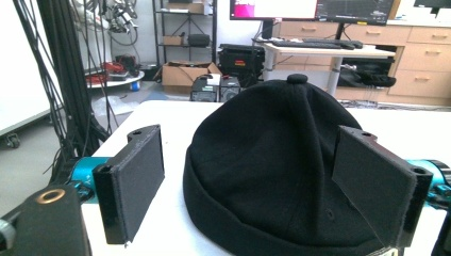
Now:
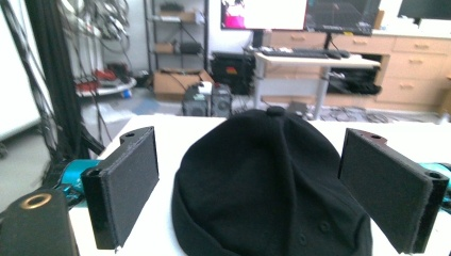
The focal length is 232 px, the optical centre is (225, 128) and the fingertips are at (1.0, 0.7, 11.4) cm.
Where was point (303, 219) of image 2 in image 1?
[328, 194]
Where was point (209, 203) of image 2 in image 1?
[225, 177]
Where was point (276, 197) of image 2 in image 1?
[299, 169]
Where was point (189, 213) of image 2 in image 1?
[204, 187]
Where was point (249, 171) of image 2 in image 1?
[268, 143]
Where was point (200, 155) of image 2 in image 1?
[213, 129]
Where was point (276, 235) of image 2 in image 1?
[300, 209]
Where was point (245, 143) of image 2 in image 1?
[262, 115]
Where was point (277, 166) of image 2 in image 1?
[300, 136]
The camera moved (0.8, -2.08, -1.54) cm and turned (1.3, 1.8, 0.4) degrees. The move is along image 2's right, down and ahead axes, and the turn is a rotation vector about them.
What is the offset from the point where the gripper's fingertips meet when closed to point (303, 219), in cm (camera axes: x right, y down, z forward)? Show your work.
Match in image 1: (328, 194)
Lens distortion: small
Corrected for the turn = (328, 194) rotated by (-1.3, -1.8, -0.4) degrees = (321, 198)
Shift in y = 198 − 219 = -21 px
Pixels from centre = 198 − 128 = 70 px
Depth = (focal length × move down − pixels from centre × move ahead) ÷ shift = (232 × (-2.08) − 70 × (-1.54)) ÷ (-21) = (-482.56 − (-107.8)) ÷ (-21) = -374.76 ÷ (-21) = 17.8 cm
Right of the camera = (x − centre x) × depth ÷ focal length = (303 − 225) × 17.8 ÷ 232 = 6.0 cm
Down from the camera = (y − centre y) × depth ÷ focal length = (219 − 128) × 17.8 ÷ 232 = 7.0 cm
From the fingertips = (right, down, depth) − fingertips = (6.0, 7.0, 17.8) − (1.0, 0.7, 11.4) = (5.0, 6.3, 6.4) cm
Between the fingers? no
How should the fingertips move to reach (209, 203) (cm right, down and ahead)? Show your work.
Match in image 1: (225, 177)
Lens distortion: small
Corrected for the turn = (225, 177) rotated by (-1.3, -1.8, -0.4) degrees = (218, 183)
Shift in y = 183 − 203 = -20 px
Pixels from centre = 183 − 128 = 55 px
Depth = (focal length × move down − pixels from centre × move ahead) ÷ shift = (232 × (-2.08) − 55 × (-1.54)) ÷ (-20) = (-482.56 − (-84.7)) ÷ (-20) = -397.86 ÷ (-20) = 19.9 cm
Right of the camera = (x − centre x) × depth ÷ focal length = (209 − 225) × 19.9 ÷ 232 = -1.4 cm
Down from the camera = (y − centre y) × depth ÷ focal length = (203 − 128) × 19.9 ÷ 232 = 6.4 cm
From the fingertips = (right, down, depth) − fingertips = (-1.4, 6.4, 19.9) − (1.0, 0.7, 11.4) = (-2.4, 5.7, 8.5) cm
Between the fingers? no
